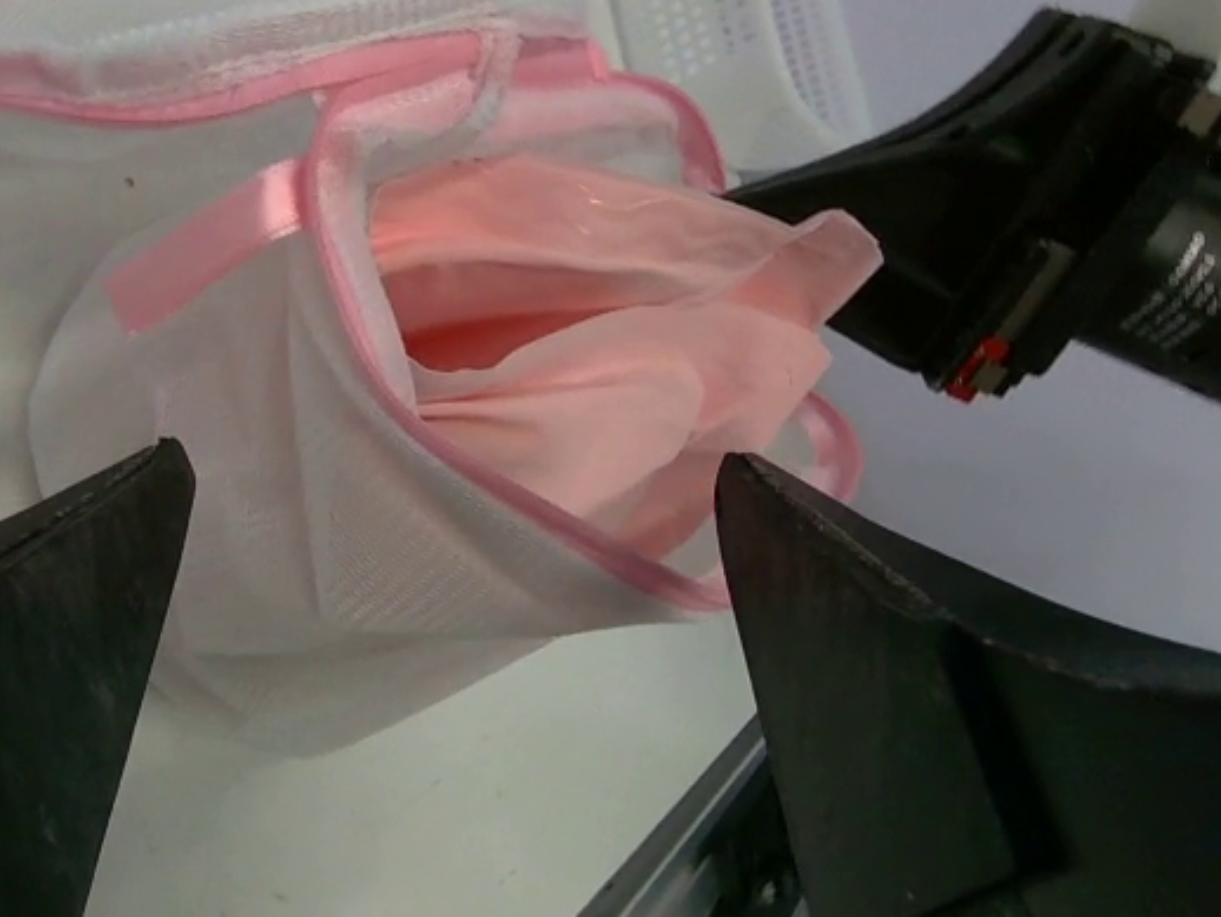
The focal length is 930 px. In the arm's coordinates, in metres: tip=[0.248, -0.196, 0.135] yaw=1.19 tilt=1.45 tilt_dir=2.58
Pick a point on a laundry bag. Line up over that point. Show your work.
Laundry bag: at (460, 350)
Spot straight below the gripper: (26, 569)
Gap right in the picture ≈ 0.028 m
Gap up in the picture ≈ 0.039 m
Picture right, in the arm's axes = (cos(yaw), sin(yaw)) = (cos(1.19), sin(1.19)) = (0.372, 0.928)
Picture up, in the arm's axes = (-sin(yaw), cos(yaw)) = (-0.928, 0.372)
Move = gap right * picture right + gap up * picture up = 0.028 * (0.372, 0.928) + 0.039 * (-0.928, 0.372) = (-0.026, 0.040) m
New position = tip + move = (0.248, -0.196) + (-0.026, 0.040) = (0.222, -0.156) m
Length of the move = sqrt((-0.026)^2 + 0.040^2) = 0.048 m
Lined up already (within 0.02 m)? 0.048 >= 0.02, so no
